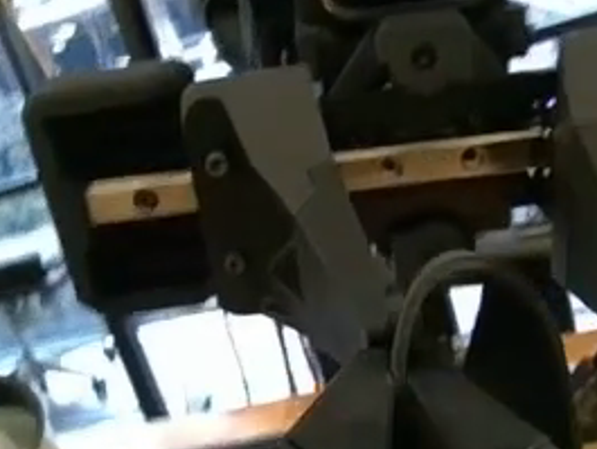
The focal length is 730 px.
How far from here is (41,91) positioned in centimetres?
17.0

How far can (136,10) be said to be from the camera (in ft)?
3.40

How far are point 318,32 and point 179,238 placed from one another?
0.218 feet

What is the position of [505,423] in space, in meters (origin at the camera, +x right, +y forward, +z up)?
(0.022, 0.078, -0.022)

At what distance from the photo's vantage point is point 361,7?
19.2 centimetres

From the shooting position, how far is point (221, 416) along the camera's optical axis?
2.448 feet

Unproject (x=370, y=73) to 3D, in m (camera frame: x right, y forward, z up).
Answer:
(0.018, 0.186, 0.038)

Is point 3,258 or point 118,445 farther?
point 3,258

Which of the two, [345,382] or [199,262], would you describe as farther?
[199,262]

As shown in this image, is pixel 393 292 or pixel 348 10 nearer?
pixel 393 292

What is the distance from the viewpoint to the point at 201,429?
729 millimetres

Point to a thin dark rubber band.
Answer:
(431, 296)

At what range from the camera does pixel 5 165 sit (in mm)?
3386

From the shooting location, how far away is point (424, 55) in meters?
0.19

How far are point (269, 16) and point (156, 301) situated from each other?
0.13 m

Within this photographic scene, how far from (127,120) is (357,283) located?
8.2 centimetres

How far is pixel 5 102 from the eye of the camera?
10.894ft

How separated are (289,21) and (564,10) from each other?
10.860 ft
